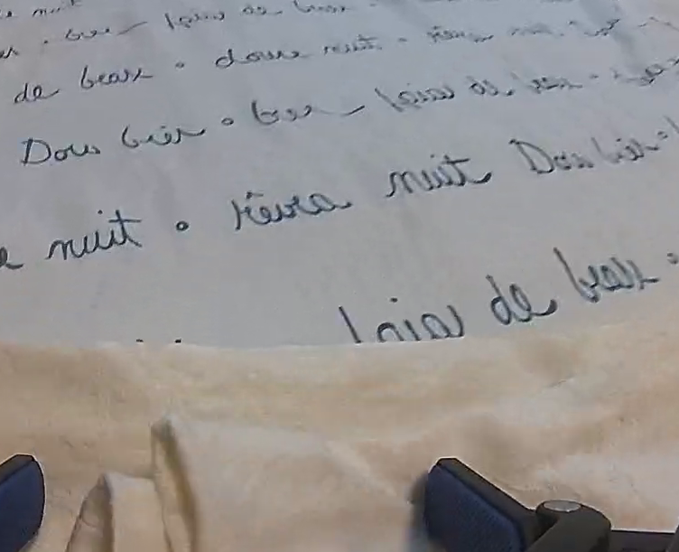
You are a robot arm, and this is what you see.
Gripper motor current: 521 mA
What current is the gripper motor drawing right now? The gripper motor is drawing 521 mA.
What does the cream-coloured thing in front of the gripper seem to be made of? Soft fabric
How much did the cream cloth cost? Can't tell from the photo
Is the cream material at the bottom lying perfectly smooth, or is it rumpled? It is rumpled, with raised folds near the gripper.
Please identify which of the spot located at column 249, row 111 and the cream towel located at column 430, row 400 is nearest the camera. the cream towel
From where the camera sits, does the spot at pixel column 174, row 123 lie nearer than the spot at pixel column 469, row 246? no
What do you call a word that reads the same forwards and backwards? A palindrome
